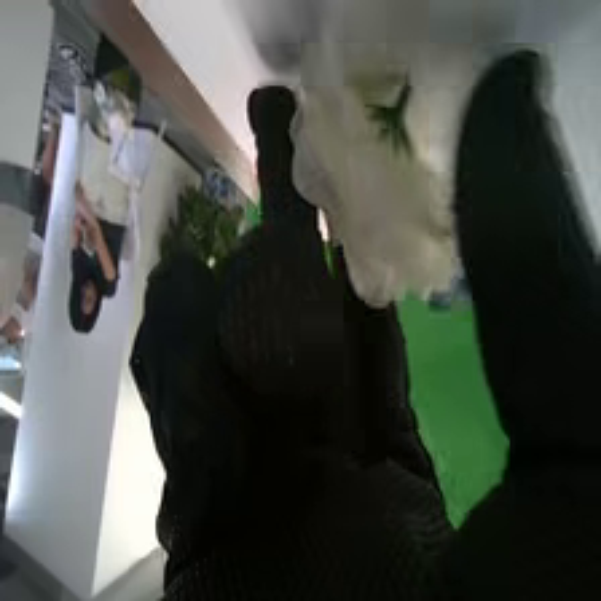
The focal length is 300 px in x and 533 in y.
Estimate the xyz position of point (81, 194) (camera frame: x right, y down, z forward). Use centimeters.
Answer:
(-156.3, -41.2, 211.9)

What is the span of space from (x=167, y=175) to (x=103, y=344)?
1012 mm

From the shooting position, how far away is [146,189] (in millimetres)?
2597

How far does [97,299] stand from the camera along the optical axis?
2.328m

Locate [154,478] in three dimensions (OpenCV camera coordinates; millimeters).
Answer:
(-1506, 1027, 3042)

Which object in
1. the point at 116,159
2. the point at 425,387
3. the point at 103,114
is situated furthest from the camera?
the point at 116,159

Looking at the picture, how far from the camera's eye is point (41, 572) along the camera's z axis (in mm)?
2614

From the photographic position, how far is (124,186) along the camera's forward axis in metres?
2.382

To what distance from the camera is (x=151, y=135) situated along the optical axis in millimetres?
2595

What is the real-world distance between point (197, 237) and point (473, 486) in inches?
98.65

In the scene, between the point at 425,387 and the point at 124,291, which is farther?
the point at 124,291

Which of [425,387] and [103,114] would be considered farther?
[103,114]

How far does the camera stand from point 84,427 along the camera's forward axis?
8.628ft

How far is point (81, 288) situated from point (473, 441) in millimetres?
2577

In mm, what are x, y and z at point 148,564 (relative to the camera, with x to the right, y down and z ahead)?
(-1557, 1512, 3030)

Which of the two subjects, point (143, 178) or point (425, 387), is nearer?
point (425, 387)

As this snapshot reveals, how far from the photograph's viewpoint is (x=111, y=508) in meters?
2.620

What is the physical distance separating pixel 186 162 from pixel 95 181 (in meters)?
0.920

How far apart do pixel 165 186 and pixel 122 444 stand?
135.0 centimetres

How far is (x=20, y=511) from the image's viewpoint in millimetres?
2724

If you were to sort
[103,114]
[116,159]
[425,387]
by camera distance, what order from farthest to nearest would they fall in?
[116,159] > [103,114] > [425,387]

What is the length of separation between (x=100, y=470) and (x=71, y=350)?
0.680 metres

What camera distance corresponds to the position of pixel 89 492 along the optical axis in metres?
2.584
